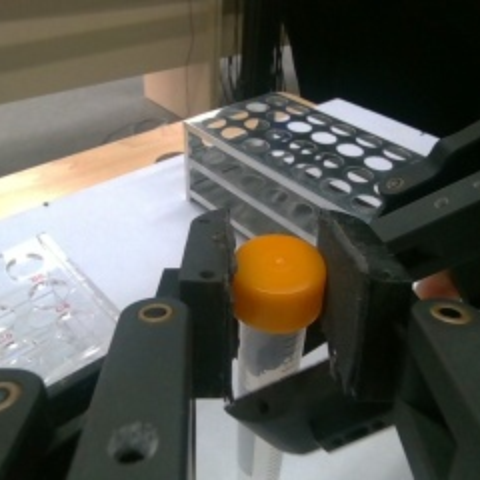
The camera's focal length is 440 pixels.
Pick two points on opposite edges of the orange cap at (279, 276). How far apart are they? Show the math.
Physical size ≈ 2.3 cm
Edges: (272, 332), (284, 237)
Size in the image = √((284 - 272)² + (332 - 237)²) = 96 px
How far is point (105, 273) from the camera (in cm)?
30.5
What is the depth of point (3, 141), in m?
1.891
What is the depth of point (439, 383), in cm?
6.0
